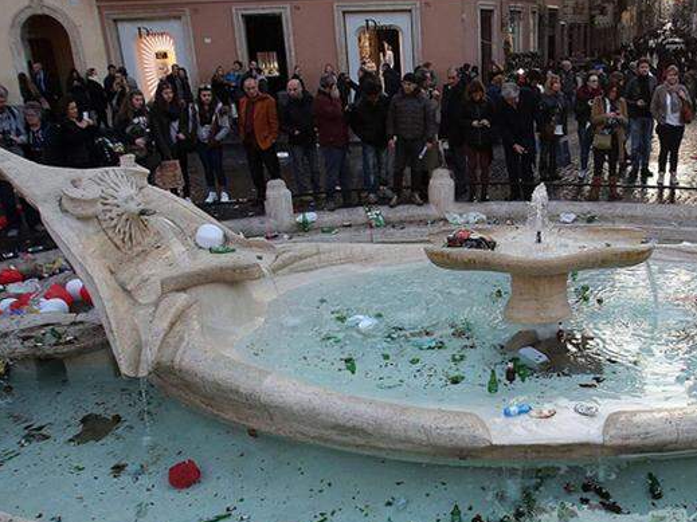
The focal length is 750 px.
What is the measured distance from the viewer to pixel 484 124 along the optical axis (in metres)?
10.7

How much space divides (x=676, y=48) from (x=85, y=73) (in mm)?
36017

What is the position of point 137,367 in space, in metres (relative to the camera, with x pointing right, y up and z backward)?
(-1.52, -0.81, -6.04)

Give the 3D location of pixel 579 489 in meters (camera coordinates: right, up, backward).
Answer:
(1.48, -1.47, -4.57)

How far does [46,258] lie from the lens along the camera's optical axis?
9695 millimetres

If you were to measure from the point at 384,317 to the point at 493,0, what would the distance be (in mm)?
16665

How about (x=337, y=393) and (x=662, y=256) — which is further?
(x=662, y=256)

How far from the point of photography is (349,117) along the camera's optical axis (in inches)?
444

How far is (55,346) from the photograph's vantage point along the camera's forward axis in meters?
7.06

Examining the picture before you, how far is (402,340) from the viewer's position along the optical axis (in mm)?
6460

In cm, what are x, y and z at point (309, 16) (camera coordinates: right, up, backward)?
(-78, 585, -1890)

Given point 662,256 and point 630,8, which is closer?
point 662,256

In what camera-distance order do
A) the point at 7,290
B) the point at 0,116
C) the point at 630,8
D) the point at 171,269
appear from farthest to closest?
1. the point at 630,8
2. the point at 0,116
3. the point at 7,290
4. the point at 171,269

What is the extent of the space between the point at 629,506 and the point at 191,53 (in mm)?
17618

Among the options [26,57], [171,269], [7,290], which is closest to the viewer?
[171,269]

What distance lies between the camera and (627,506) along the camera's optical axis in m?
4.37

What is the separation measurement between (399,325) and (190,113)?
6.62 m

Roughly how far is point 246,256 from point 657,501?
4.15 meters

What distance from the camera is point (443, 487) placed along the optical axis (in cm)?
479

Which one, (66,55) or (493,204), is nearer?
(493,204)

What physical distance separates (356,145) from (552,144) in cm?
544

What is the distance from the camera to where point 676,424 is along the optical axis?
4.39 metres

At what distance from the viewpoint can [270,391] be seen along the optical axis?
531cm
